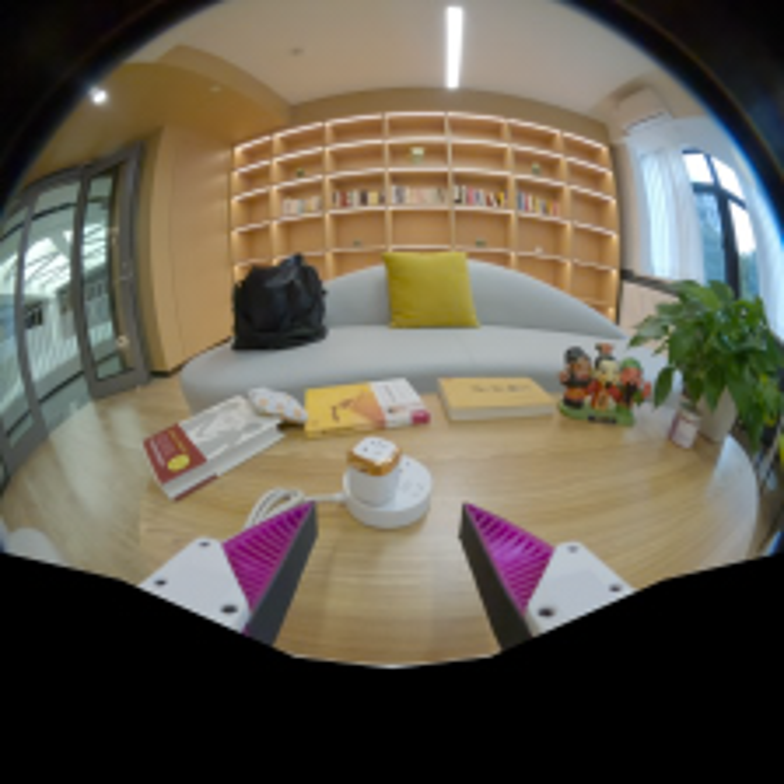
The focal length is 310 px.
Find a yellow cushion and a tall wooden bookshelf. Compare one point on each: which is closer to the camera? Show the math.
Yellow cushion: at (425, 288), depth ≈ 128.4 cm
Tall wooden bookshelf: at (533, 201), depth ≈ 225.1 cm
Compare the depths: 128.4 < 225.1
Closer: yellow cushion
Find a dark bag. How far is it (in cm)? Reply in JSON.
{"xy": [281, 306], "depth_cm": 100.3}
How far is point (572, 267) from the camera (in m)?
2.348
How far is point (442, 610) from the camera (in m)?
0.208
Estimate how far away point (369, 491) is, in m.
0.284
